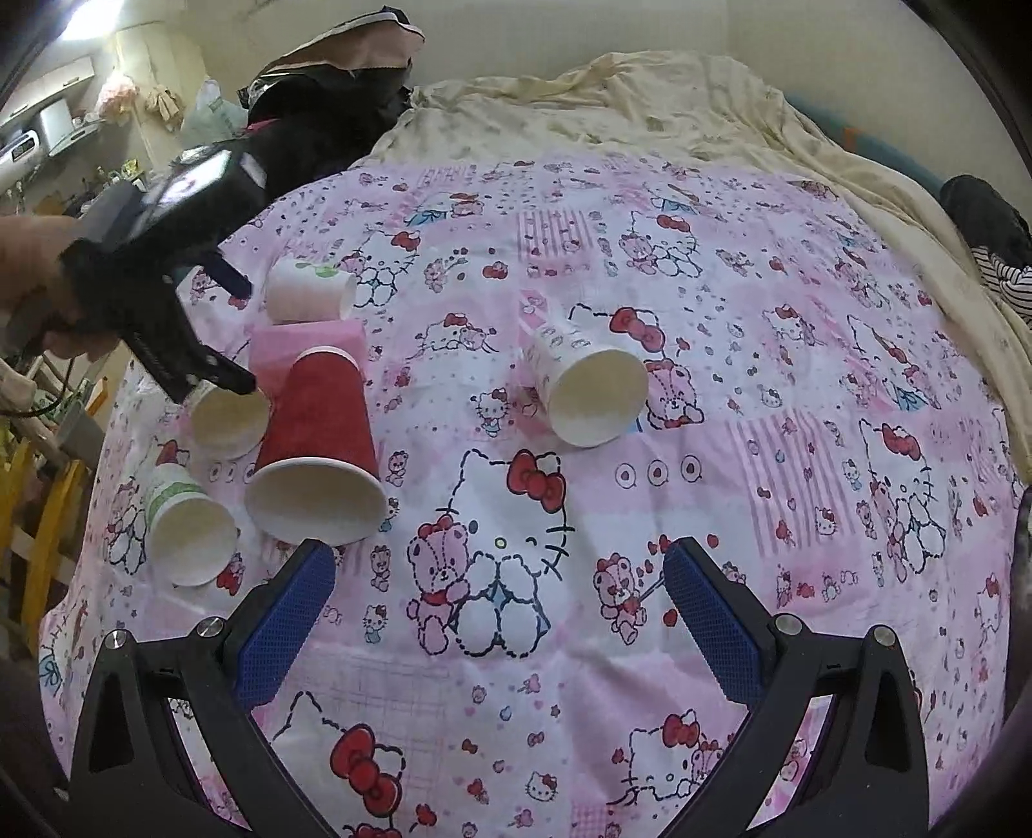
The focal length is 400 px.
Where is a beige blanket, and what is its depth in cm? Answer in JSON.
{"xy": [645, 109], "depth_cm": 78.9}
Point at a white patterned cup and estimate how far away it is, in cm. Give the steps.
Location: (590, 393)
Edge pixels: (555, 434), (600, 343)
Apparent span = sqrt((600 - 555)^2 + (434 - 343)^2) = 102 px
True span: about 6.2 cm
Depth = focal length * true span / apparent span = 400 * 6.2 / 102 = 24.3 cm
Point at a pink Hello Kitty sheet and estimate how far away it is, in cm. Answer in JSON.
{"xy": [645, 580], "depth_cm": 20.5}
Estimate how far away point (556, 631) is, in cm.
19.8
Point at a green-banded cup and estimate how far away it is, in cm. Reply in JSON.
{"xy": [184, 521], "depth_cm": 19.6}
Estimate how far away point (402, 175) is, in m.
0.616
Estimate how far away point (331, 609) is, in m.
0.212
